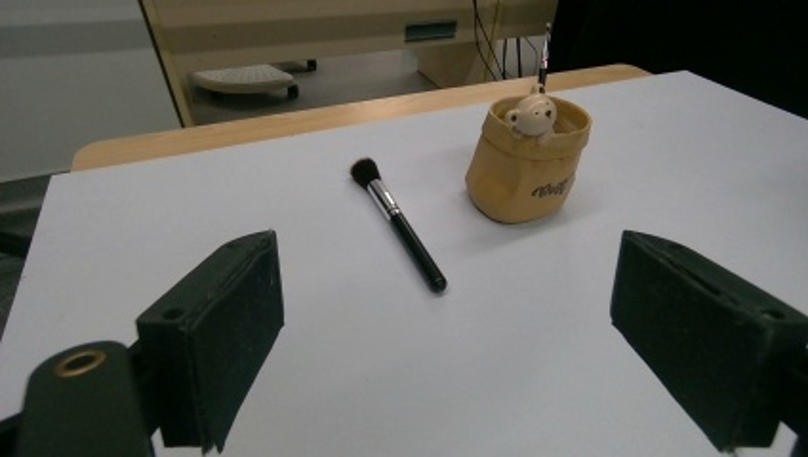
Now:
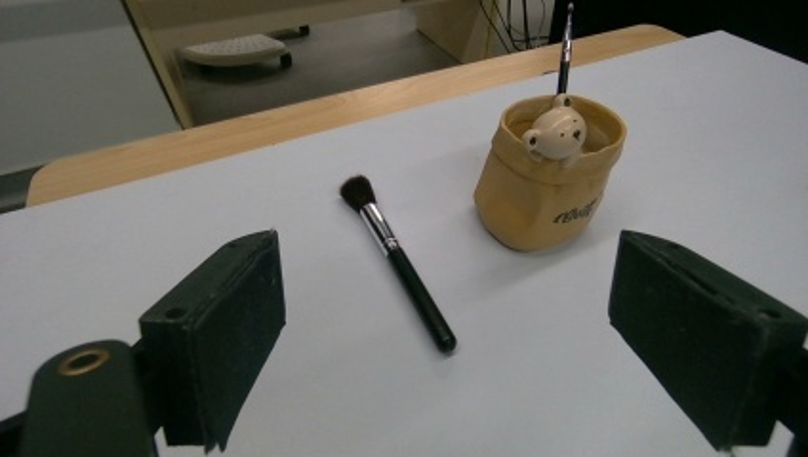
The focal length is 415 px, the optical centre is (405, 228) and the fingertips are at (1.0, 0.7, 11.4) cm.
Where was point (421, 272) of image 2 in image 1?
[418, 235]
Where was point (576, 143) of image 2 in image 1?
[548, 121]
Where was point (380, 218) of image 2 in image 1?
[384, 191]
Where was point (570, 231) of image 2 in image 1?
[547, 206]
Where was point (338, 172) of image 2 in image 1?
[348, 158]
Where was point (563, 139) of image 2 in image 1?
[537, 117]
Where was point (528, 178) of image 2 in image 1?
[511, 154]
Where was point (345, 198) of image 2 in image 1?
[355, 177]
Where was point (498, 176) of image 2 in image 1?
[485, 157]
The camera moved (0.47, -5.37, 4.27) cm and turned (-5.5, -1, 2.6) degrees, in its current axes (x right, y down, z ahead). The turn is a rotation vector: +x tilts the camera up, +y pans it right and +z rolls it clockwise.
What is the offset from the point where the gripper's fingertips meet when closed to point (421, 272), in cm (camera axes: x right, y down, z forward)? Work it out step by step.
Same point in image 1: (418, 235)
Lens distortion: small
Corrected for the turn = (418, 235) rotated by (5.5, 1, -2.6) degrees = (425, 194)
Parallax in y = 194 - 272 = -78 px
Pixels from centre = 194 - 228 = -34 px
Depth = (focal length × move down - pixels from centre × move ahead) / parallax = (415 × (-5.37) - (-34) × 4.27) / (-78) = (-2228.55 - (-145.18)) / (-78) = -2083.37 / (-78) = 26.7 cm
Right of the camera = (x - centre x) × depth / focal length = (421 - 405) × 26.7 / 415 = 1.0 cm
Down from the camera = (y - centre y) × depth / focal length = (272 - 228) × 26.7 / 415 = 2.8 cm
Offset = (right, down, depth) - fingertips = (1.0, 2.8, 26.7) - (1.0, 0.7, 11.4) = (0.0, 2.1, 15.3) cm
Between the fingers? no
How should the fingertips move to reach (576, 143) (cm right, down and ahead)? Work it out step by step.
Same point in image 1: (548, 121)
Lens distortion: small
Corrected for the turn = (548, 121) rotated by (5.5, 1, -2.6) degrees = (555, 70)
Parallax in y = 70 - 143 = -73 px
Pixels from centre = 70 - 228 = -158 px
Depth = (focal length × move down - pixels from centre × move ahead) / parallax = (415 × (-5.37) - (-158) × 4.27) / (-73) = (-2228.55 - (-674.66)) / (-73) = -1553.89 / (-73) = 21.3 cm
Right of the camera = (x - centre x) × depth / focal length = (576 - 405) × 21.3 / 415 = 8.8 cm
Down from the camera = (y - centre y) × depth / focal length = (143 - 228) × 21.3 / 415 = -4.4 cm
Offset = (right, down, depth) - fingertips = (8.8, -4.4, 21.3) - (1.0, 0.7, 11.4) = (7.8, -5.1, 9.9) cm
Between the fingers? no
